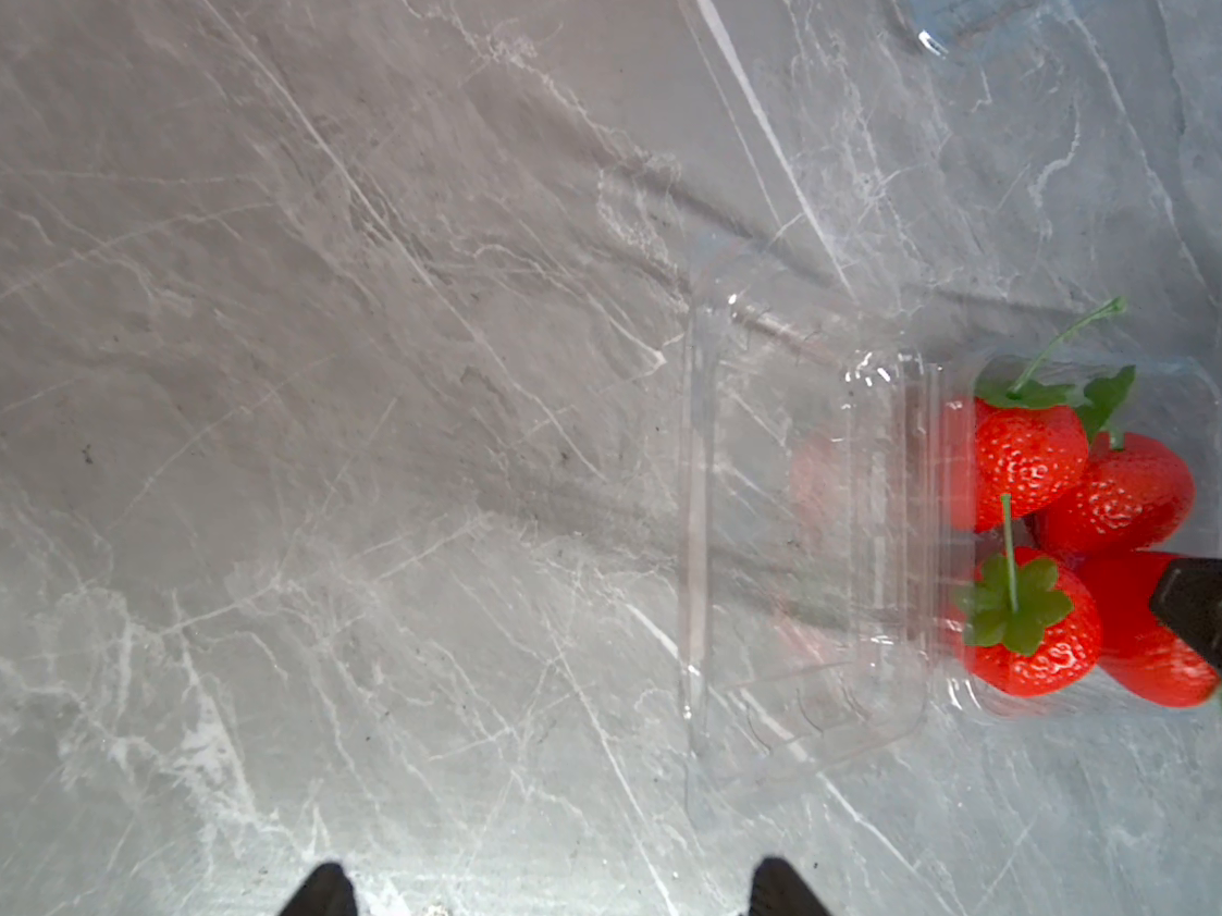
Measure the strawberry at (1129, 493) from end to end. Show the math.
Physical size ≈ 4.1 cm
Opposite edges: (1083, 556), (1165, 446)
Size in pixels = √((1165 − 1083)² + (556 − 446)²) = 137 px
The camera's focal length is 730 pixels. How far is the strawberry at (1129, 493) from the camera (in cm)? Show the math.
Distance = focal length × physical size / size in pixels = 730 × 4.1 / 137 = 21.8 cm
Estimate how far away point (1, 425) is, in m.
0.167
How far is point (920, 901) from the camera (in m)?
0.230
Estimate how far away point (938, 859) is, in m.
0.233
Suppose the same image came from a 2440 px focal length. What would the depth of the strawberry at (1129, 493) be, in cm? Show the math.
Distance = focal length × physical size / size in pixels = 2440 × 4.1 / 137 = 73.0 cm
